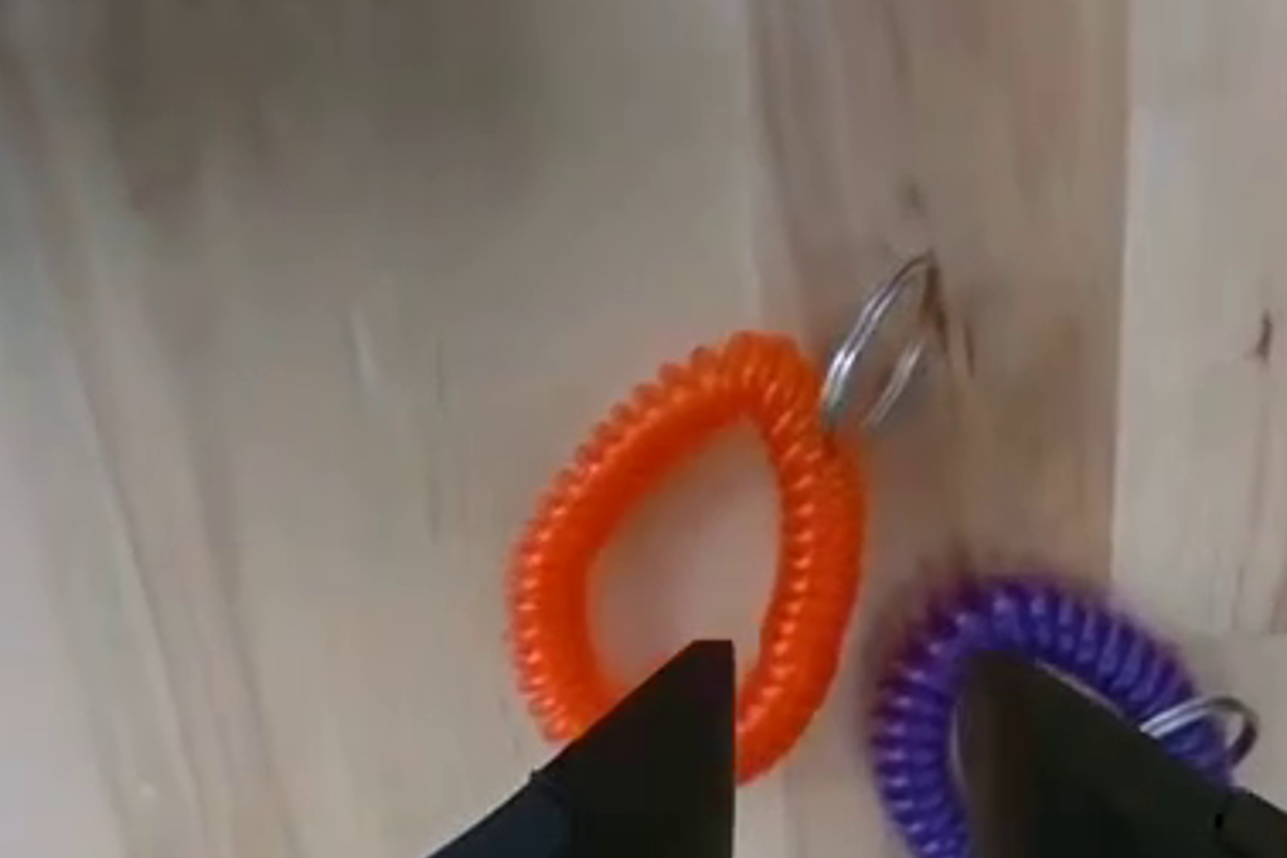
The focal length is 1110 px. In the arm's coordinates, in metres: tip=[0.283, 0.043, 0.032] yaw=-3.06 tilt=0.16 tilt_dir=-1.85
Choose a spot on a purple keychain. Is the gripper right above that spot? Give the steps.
Purple keychain: pixel (924, 733)
Spot straight below the gripper: (841, 629)
Error right in the picture ≈ 0.012 m
Error up in the picture ≈ -0.016 m
Picture right, in the arm's axes = (cos(yaw), sin(yaw)) = (cos(-3.06), sin(-3.06)) = (-0.997, -0.082)
Picture up, in the arm's axes = (-sin(yaw), cos(yaw)) = (0.082, -0.997)
Move = error right × picture right + error up × picture up = 0.012 × (-0.997, -0.082) + (-0.016) × (0.082, -0.997) = (-0.013, 0.015) m
New position = tip + move = (0.283, 0.043) + (-0.013, 0.015) = (0.270, 0.058) m
Length of the move = √((-0.013)² + 0.015²) = 0.01985 m
Lined up (within 0.02 m)? 0.01985 < 0.02, so yes
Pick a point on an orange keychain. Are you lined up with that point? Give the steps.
Orange keychain: pixel (686, 546)
Spot straight below the gripper: (841, 629)
Error right in the picture ≈ -0.018 m
Error up in the picture ≈ 0.009 m
Picture right, in the arm's axes = (cos(yaw), sin(yaw)) = (cos(-3.06), sin(-3.06)) = (-0.997, -0.082)
Picture up, in the arm's axes = (-sin(yaw), cos(yaw)) = (0.082, -0.997)
Move = error right × picture right + error up × picture up = -0.018 × (-0.997, -0.082) + 0.009 × (0.082, -0.997) = (0.019, -0.007) m
New position = tip + move = (0.283, 0.043) + (0.019, -0.007) = (0.302, 0.036) m
Length of the move = √(0.019² + (-0.007)²) = 0.02025 m
Lined up (within 0.02 m)? 0.02025 ≥ 0.02, so no
